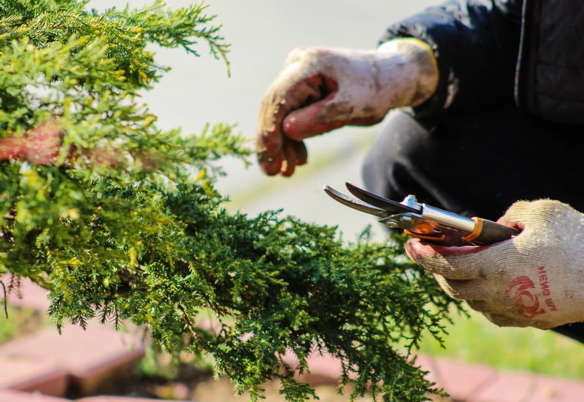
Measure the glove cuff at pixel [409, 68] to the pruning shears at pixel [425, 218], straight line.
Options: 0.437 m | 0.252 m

0.252 m

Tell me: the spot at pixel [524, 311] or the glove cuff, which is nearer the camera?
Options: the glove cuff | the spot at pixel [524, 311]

the spot at pixel [524, 311]

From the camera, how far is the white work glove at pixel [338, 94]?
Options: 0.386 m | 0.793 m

0.793 m

